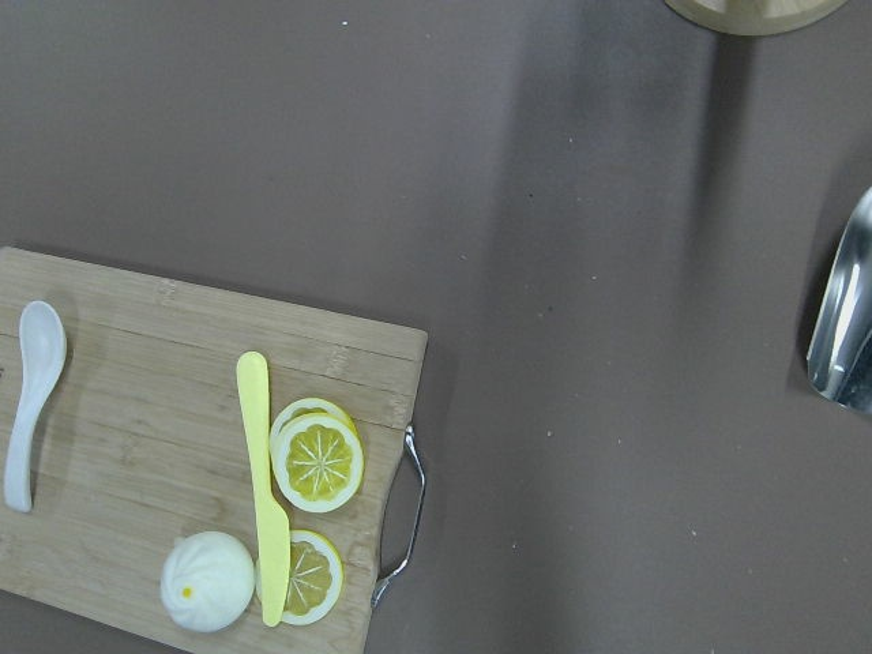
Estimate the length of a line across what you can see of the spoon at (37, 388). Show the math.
True size ≈ 14.6 cm
Endpoints: (25, 512), (46, 303)
Apparent size = √((46 − 25)² + (512 − 303)²) = 210 px
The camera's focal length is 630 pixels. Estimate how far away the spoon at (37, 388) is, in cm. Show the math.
Depth = focal length × true size ÷ apparent size = 630 × 14.6 ÷ 210 = 43.8 cm
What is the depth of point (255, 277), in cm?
44.4
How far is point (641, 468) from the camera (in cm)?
38.8
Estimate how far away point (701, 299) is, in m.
0.390
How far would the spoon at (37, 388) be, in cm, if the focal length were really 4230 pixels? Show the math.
Depth = focal length × true size ÷ apparent size = 4230 × 14.6 ÷ 210 = 294.1 cm
